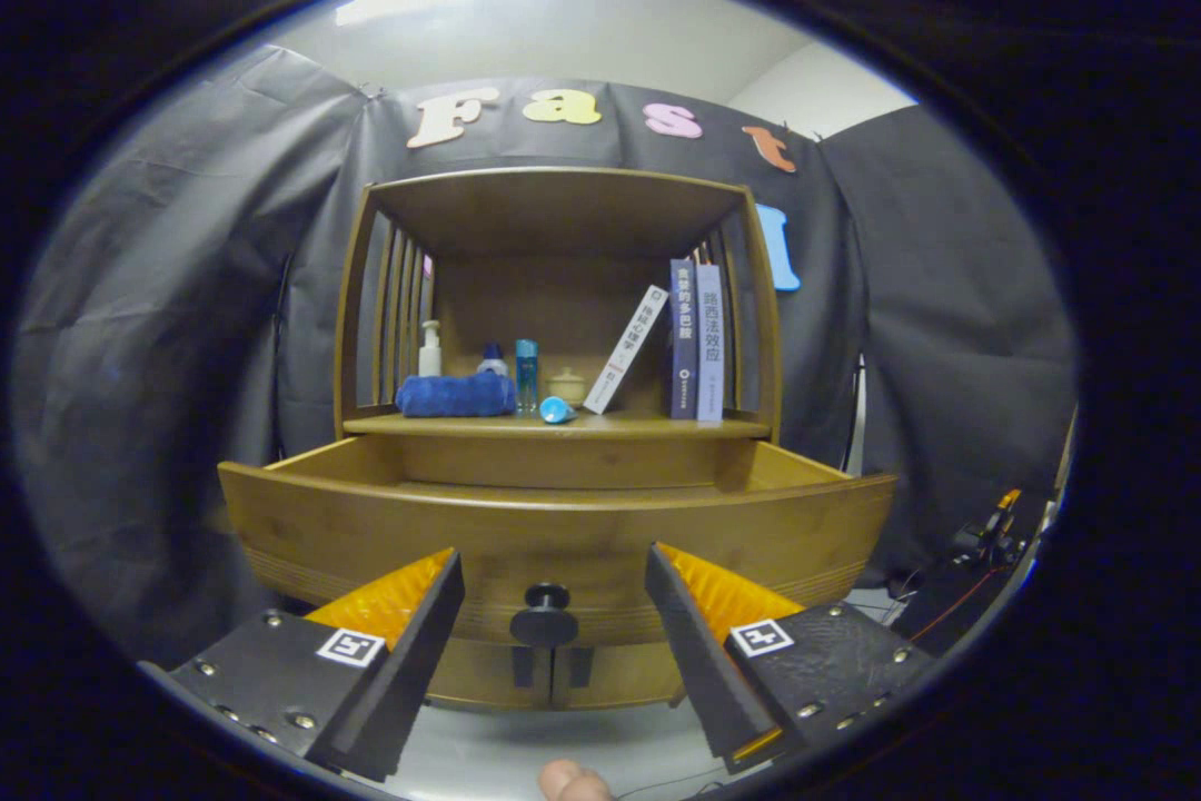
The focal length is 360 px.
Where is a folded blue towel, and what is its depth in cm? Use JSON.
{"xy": [456, 393], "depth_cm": 49.2}
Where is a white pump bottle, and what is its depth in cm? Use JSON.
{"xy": [429, 348], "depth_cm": 64.4}
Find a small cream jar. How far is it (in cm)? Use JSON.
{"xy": [566, 384], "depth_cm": 64.0}
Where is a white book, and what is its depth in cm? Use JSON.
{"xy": [626, 348], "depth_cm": 56.5}
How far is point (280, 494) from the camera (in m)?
0.174
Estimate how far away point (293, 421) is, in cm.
67.5
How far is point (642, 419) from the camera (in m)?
0.505
